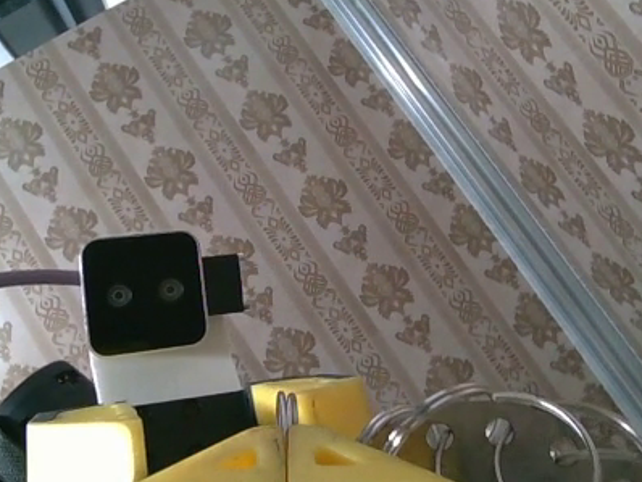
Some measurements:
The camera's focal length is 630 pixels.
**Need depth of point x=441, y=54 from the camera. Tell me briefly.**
It's 0.755 m away.

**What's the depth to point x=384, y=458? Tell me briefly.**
Around 0.081 m.

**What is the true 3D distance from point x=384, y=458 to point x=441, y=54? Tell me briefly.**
~0.732 m

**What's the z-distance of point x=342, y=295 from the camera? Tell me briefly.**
0.786 m, roughly.

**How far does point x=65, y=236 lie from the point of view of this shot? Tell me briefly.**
Maybe 0.753 m.

